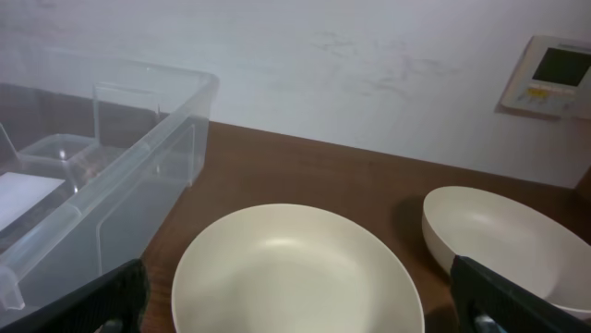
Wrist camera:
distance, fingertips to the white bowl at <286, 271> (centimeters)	22
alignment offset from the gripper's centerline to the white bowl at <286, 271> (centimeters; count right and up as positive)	(-1, -15)
